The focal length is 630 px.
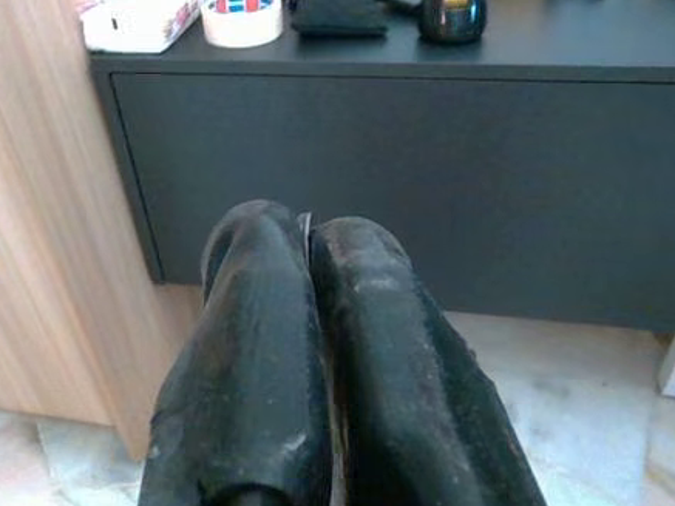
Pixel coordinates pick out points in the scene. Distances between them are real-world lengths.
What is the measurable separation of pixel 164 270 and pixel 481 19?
0.522 m

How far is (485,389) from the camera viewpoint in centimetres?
6.5

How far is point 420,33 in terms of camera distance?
26.98 inches

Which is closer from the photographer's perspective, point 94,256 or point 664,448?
point 94,256

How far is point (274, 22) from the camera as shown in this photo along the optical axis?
0.689 metres

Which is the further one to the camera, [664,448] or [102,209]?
[664,448]

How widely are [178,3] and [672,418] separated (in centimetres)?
89.6

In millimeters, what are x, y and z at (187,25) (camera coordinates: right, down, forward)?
(-177, -268, 718)

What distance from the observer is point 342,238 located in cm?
8.5

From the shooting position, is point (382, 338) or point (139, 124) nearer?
point (382, 338)

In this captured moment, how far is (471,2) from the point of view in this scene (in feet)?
2.128

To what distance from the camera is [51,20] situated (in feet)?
2.035

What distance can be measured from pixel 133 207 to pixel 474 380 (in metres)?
0.793

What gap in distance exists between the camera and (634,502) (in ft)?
2.868

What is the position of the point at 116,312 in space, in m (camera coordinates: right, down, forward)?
(-0.291, 0.078, 0.797)

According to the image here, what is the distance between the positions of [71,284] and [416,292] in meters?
0.701

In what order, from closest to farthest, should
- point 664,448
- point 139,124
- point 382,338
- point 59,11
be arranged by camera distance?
point 382,338, point 59,11, point 139,124, point 664,448

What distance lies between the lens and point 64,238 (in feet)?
2.218

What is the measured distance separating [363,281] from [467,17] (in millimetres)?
645

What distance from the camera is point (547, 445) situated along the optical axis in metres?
0.939

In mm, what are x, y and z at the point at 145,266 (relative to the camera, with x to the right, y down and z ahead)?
(-273, 18, 866)

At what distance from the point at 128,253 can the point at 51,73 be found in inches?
10.51

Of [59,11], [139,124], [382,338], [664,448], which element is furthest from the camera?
[664,448]
